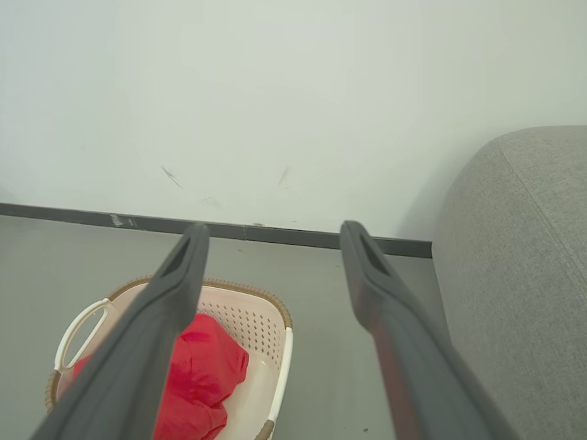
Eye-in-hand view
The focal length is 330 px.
Guess how far the point at (471, 345) is from the lens. (Unit: centimetres) Answer in a sentence.
Answer: The camera is separated from the point at (471, 345) by 39.3 centimetres.
If I'm looking through this camera, how far away is the basket at (257, 316) (centimetres)? Answer in a sentence.
Answer: The photo places the basket at (257, 316) at a depth of 51.1 centimetres.
what is distance of the point at (1, 352) to the camera
(Unit: centimetres) Answer in a sentence.
Answer: The photo places the point at (1, 352) at a depth of 56.3 centimetres.
Need depth of the clothing at (202, 377) from the camera. (Unit: centimetres) Answer in a sentence.
Answer: The clothing at (202, 377) has a depth from the camera of 44.9 centimetres.
